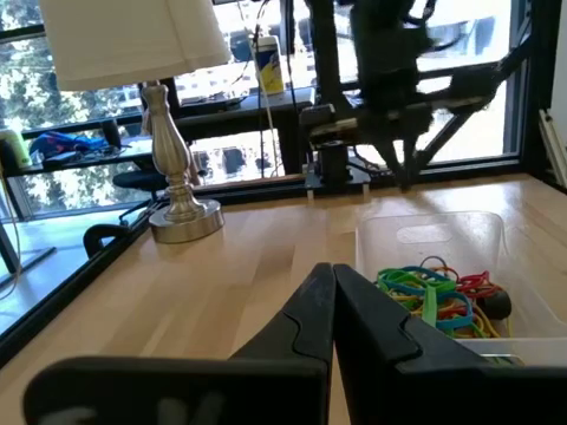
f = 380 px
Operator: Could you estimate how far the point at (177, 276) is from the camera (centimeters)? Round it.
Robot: It's roughly 52 centimeters from the lens.
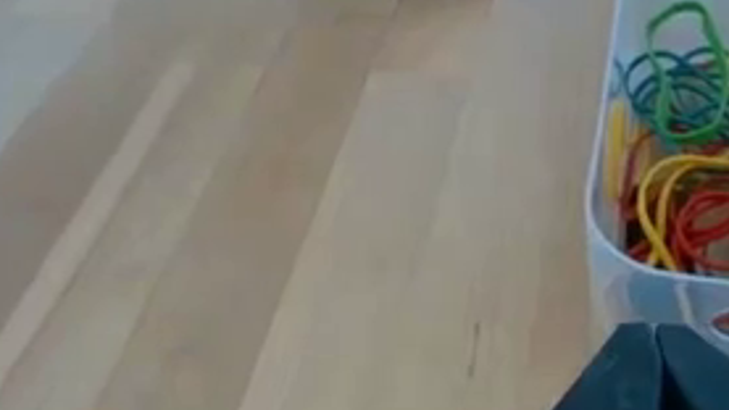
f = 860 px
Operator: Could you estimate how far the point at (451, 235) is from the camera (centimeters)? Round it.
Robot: It's roughly 34 centimeters from the lens.
